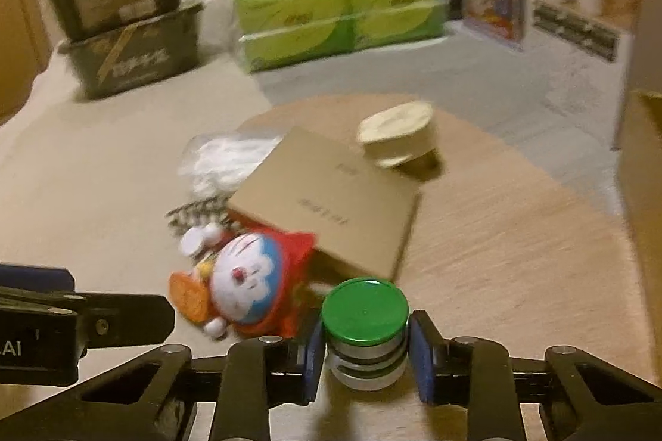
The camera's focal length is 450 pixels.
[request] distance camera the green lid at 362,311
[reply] Maybe 12.9 centimetres.
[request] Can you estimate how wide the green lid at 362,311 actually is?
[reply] It's about 2.6 centimetres across.
